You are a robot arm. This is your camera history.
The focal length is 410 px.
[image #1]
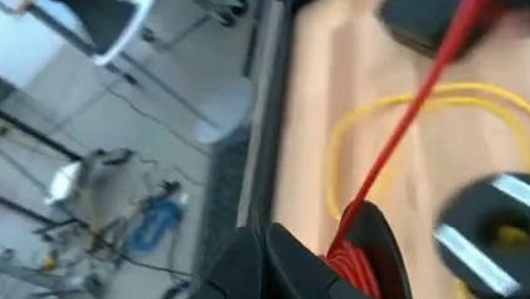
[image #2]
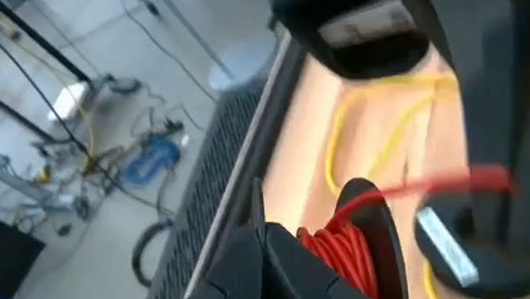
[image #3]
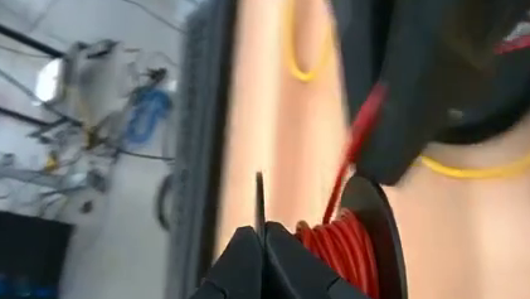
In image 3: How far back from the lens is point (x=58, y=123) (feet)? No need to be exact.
8 feet.

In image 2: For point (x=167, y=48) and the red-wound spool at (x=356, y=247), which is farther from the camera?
Point (x=167, y=48).

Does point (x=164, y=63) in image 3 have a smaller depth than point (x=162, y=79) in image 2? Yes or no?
Yes.

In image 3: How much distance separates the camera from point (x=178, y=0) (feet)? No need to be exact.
7 feet.

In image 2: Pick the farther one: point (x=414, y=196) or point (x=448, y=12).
Point (x=414, y=196).

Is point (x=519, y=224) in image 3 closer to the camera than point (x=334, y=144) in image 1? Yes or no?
Yes.

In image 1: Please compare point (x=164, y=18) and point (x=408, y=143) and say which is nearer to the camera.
Point (x=408, y=143).

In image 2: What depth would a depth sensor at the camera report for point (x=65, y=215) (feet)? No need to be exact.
7 feet.

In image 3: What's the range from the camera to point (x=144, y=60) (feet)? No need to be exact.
7 feet.

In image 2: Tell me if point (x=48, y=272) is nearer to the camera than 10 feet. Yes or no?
Yes.

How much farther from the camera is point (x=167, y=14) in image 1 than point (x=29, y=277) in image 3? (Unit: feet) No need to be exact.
5 feet.

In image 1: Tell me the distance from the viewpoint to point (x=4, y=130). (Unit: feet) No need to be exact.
7 feet.

